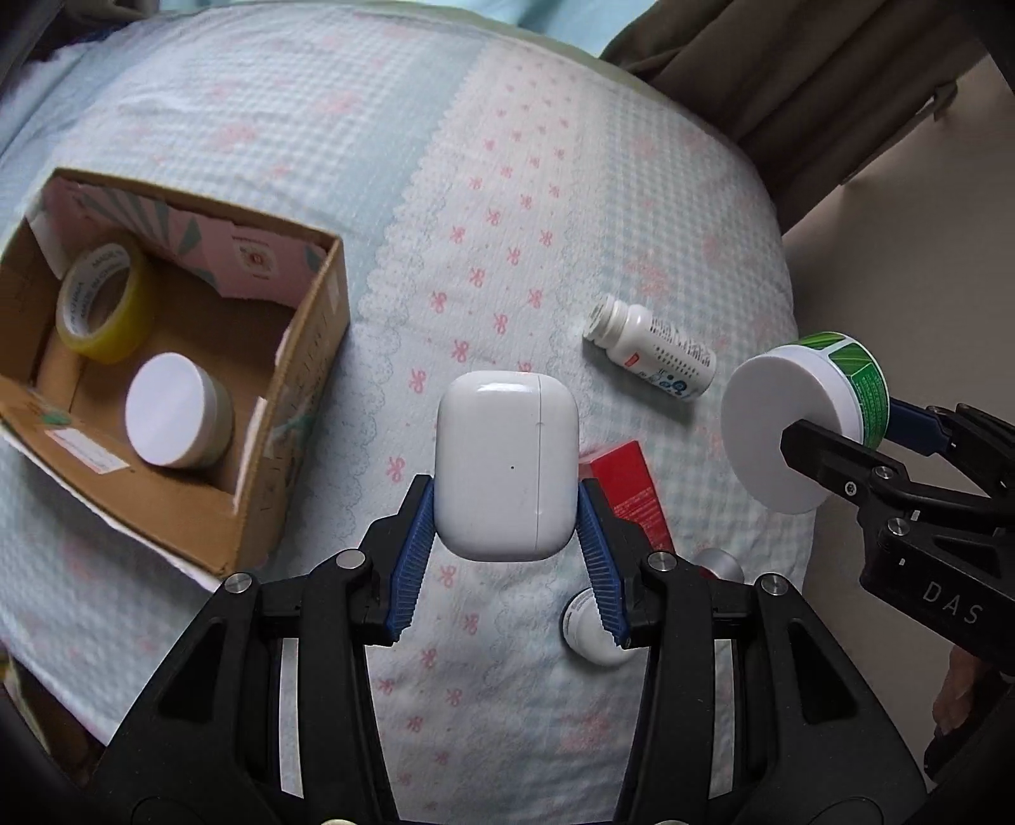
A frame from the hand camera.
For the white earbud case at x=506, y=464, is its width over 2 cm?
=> Yes
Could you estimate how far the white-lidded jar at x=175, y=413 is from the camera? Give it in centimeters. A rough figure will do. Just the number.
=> 17
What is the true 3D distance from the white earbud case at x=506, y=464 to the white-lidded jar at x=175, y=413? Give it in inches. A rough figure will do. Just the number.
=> 8
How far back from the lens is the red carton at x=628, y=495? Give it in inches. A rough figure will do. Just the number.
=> 10
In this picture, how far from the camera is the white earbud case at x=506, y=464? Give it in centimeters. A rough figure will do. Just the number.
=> 11
